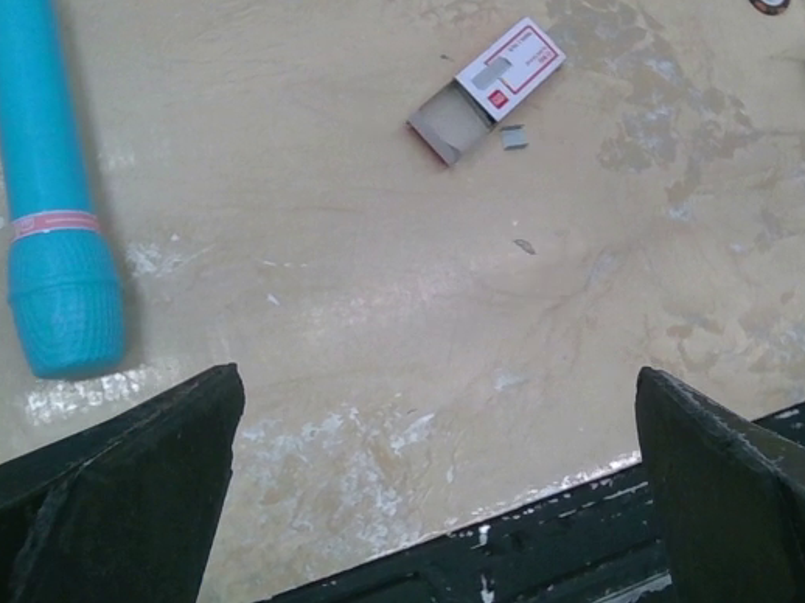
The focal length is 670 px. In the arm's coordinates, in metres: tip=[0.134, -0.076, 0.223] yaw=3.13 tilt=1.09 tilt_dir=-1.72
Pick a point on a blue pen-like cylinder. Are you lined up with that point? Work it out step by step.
Blue pen-like cylinder: at (64, 286)
Spot straight below the gripper: (348, 405)
Gap right in the image ≈ -0.128 m
Gap up in the image ≈ 0.047 m
Image right, in the arm's axes = (cos(yaw), sin(yaw)) = (cos(3.13), sin(3.13)) = (-1.000, 0.012)
Image up, in the arm's axes = (-sin(yaw), cos(yaw)) = (-0.012, -1.000)
Move = gap right × image right + gap up × image up = -0.128 × (-1.000, 0.012) + 0.047 × (-0.012, -1.000) = (0.127, -0.049) m
Target = tip + move = (0.134, -0.076) + (0.127, -0.049) = (0.261, -0.125) m
Length of the move = √(0.127² + (-0.049)²) = 0.136 m
Lined up (within 0.02 m)? 0.136 ≥ 0.02, so no
